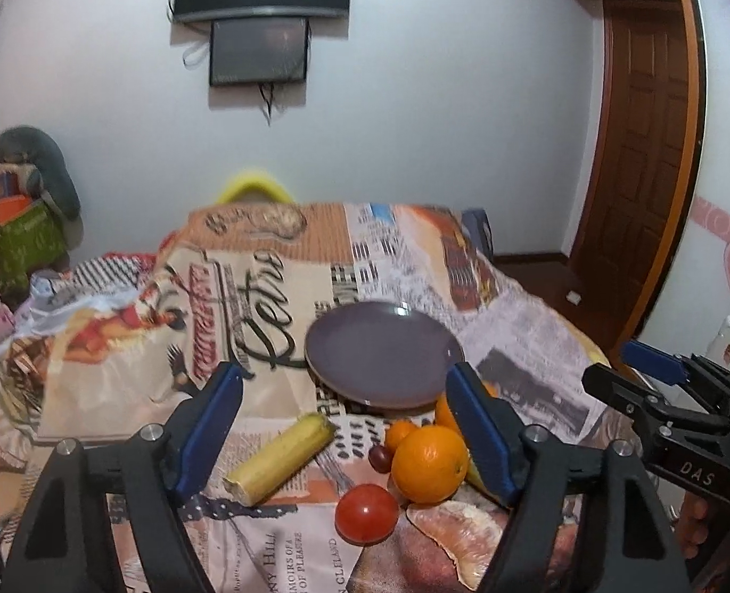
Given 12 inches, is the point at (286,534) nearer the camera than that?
yes
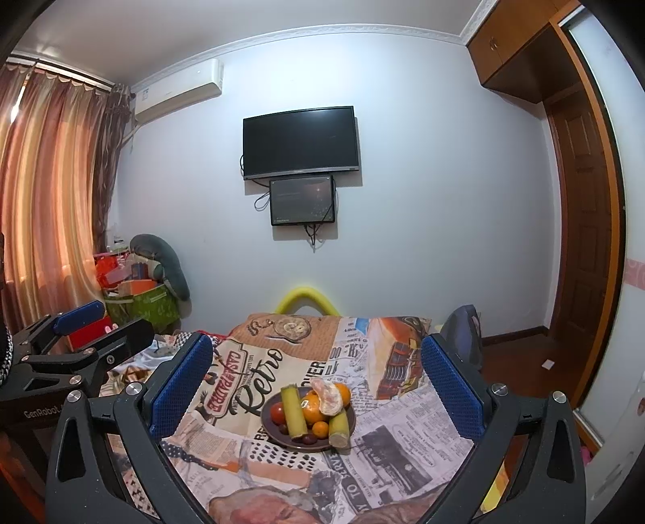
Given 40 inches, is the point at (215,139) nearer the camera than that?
no
